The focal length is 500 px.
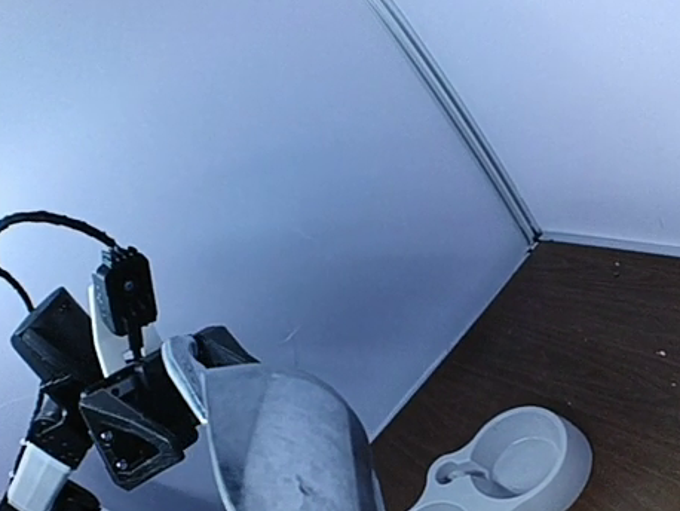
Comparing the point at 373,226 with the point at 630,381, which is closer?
the point at 630,381

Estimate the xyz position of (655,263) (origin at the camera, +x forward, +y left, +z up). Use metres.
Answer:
(0.667, -0.482, -0.006)

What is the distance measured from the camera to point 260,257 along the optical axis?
29.86 inches

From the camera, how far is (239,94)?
725 mm

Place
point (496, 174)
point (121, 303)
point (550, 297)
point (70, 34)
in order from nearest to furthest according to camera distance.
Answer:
point (121, 303), point (70, 34), point (550, 297), point (496, 174)

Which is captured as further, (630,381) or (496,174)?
(496,174)

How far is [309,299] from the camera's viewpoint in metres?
0.79

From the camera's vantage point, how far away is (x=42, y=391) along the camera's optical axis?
1.233 ft

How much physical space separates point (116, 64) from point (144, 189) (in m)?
0.19

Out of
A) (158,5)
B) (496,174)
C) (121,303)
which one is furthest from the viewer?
(496,174)

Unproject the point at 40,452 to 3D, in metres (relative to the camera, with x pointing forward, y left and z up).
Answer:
(0.401, 0.292, -0.181)

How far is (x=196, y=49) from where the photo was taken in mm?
690

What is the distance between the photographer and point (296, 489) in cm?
9.2

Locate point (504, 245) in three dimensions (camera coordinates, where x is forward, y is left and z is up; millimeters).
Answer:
(950, -320, 21)

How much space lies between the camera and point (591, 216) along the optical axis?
0.80 meters

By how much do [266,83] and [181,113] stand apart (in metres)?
0.14

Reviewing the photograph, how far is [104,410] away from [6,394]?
19.68 inches

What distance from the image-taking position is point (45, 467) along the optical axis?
16.36 inches

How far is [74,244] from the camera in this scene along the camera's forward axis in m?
0.65

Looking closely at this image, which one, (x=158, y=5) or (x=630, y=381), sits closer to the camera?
(x=630, y=381)

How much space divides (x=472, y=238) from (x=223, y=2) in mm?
600

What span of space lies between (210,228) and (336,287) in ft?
0.74

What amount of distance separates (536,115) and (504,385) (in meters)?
0.43
